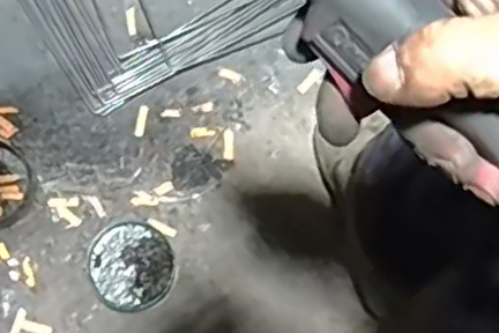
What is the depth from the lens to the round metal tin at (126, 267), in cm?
81.3
